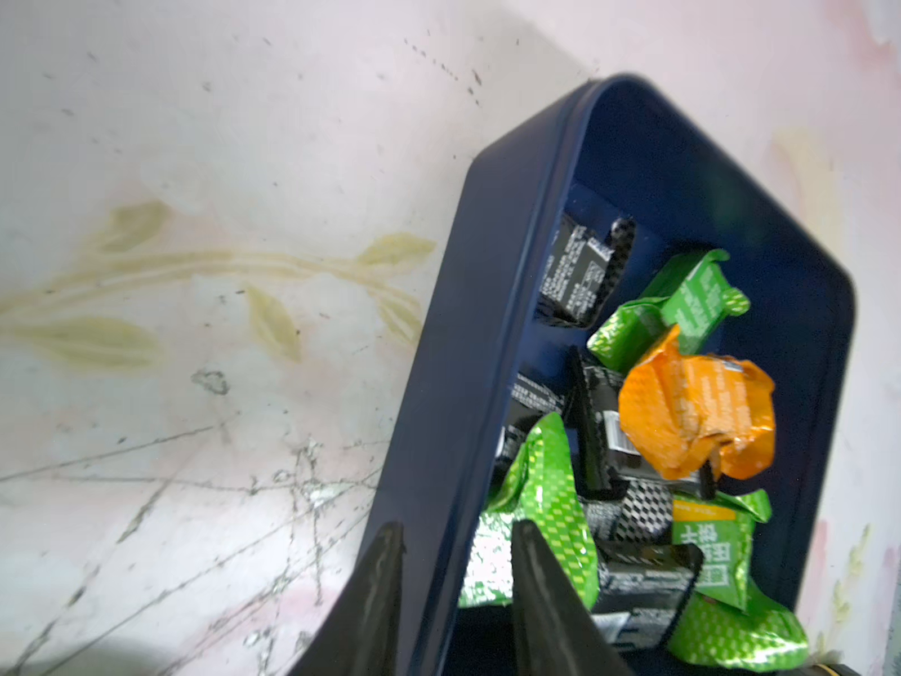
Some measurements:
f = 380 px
Q1. Figure out the three-component gripper-frame offset to the black packet at (647, 573). (in cm)
A1. right: 7.9, then down: 6.7, then forward: 3.4

Q2. For alignment with the orange packet at (696, 404), would you move the gripper left or right?
A2. right

Q3. How far left or right should I steer the arm to line up with the green packet at (534, 496) (cm)?
A3. right: 2.7

